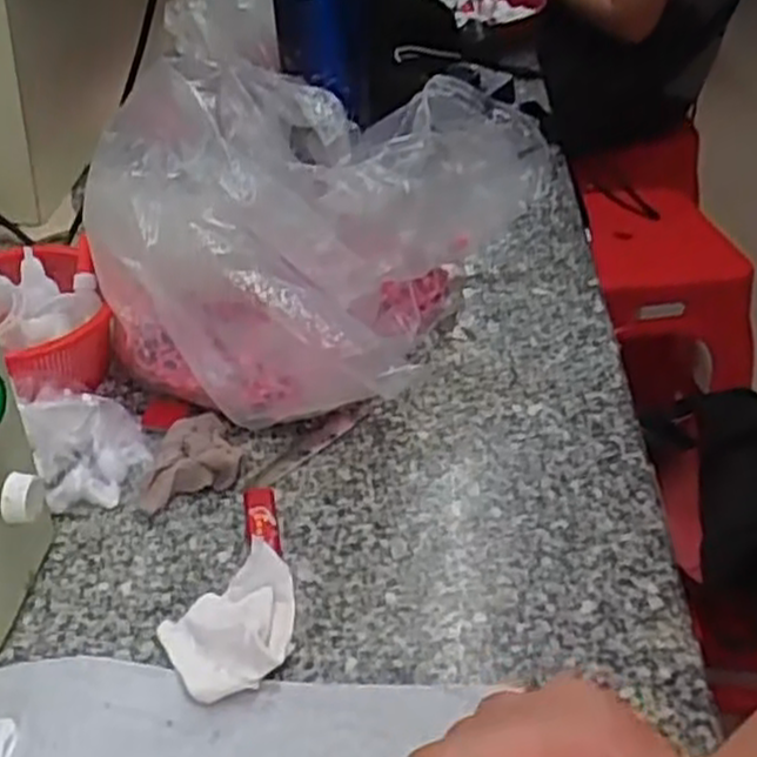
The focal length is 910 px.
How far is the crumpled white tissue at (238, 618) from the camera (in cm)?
47.7
